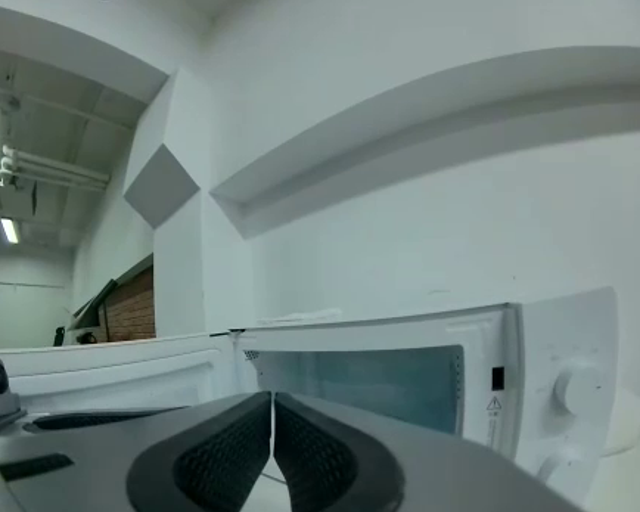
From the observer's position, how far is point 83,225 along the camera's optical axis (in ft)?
8.54

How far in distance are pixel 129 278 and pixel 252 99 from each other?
1.50 meters

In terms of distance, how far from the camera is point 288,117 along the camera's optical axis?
588 mm

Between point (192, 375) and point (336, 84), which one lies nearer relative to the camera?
point (192, 375)

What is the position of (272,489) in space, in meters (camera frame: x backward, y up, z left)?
(-0.224, -0.349, 0.056)

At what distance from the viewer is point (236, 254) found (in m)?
0.74

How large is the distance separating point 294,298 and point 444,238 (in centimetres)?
44.4

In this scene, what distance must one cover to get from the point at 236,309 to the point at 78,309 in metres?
4.02

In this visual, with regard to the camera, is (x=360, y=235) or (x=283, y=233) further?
(x=283, y=233)

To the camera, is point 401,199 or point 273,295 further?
point 273,295

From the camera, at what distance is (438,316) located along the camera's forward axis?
20.2 cm

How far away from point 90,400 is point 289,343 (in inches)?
9.18

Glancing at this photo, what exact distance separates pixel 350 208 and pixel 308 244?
0.16 m

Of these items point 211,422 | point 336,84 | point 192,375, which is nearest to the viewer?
point 211,422

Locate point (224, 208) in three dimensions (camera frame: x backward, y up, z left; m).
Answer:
(-0.759, 0.179, 0.339)

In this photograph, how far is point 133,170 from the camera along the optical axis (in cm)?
72.2

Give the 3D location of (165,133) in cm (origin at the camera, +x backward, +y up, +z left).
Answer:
(-60.6, 43.6, 49.8)

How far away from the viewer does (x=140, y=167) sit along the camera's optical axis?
66.8 centimetres

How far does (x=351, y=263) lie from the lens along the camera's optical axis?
61.3 cm

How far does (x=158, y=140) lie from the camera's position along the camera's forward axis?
0.62 meters

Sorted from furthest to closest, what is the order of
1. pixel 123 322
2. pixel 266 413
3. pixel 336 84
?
pixel 123 322 > pixel 336 84 > pixel 266 413

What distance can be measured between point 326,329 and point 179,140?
80.0cm

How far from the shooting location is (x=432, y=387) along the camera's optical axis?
0.39m
